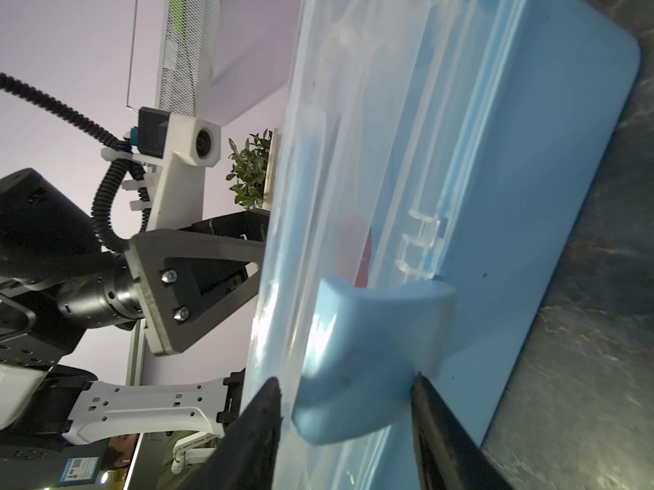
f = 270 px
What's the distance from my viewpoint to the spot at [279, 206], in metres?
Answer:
About 0.096 metres.
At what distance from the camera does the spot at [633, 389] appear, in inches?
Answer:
About 3.6 inches.
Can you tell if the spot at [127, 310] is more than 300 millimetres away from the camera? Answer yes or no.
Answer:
No.
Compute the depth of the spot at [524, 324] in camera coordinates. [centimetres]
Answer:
About 12.4 centimetres.
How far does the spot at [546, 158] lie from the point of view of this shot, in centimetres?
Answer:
About 9.3 centimetres.
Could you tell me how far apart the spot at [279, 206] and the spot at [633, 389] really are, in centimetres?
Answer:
About 13.7 centimetres.
